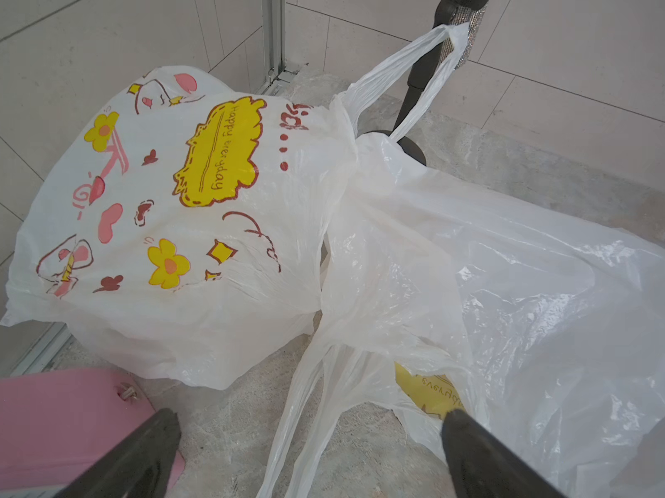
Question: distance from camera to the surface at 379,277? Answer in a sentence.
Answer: The surface at 379,277 sits 0.203 metres from the camera.

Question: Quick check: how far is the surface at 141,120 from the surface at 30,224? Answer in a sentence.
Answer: The surface at 141,120 and the surface at 30,224 are 0.129 metres apart.

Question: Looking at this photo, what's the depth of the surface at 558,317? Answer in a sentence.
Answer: Seen from the camera, the surface at 558,317 lies at a depth of 0.243 metres.

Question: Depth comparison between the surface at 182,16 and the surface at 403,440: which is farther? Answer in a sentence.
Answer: Between the surface at 403,440 and the surface at 182,16, the one that lies farther from the camera is the surface at 182,16.

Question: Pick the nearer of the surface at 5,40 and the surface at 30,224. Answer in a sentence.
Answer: Of the two, the surface at 5,40 and the surface at 30,224, the one nearest the camera is the surface at 5,40.

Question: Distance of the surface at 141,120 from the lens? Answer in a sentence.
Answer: From where the picture was taken, the surface at 141,120 is about 0.231 metres away.

